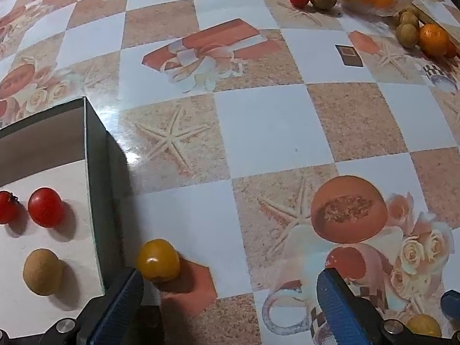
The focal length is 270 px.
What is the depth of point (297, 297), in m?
0.137
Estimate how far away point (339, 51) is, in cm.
19.1
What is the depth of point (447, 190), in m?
0.158
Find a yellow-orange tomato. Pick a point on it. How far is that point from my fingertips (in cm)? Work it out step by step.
Where the fingertips would meet: at (229, 268), depth ≈ 13.1 cm
Yellow-orange tomato: at (159, 260), depth ≈ 12.5 cm
Ahead = object depth - fingertip depth = 12.5 - 13.1 = -0.6 cm
Right of the fingertips ≈ -3.3 cm
Down from the fingertips ≈ -0.5 cm
Distance = sqrt(ahead^2 + right^2 + down^2) = sqrt((-0.6)^2 + (-3.3)^2 + (-0.5)^2) = 3.4 cm
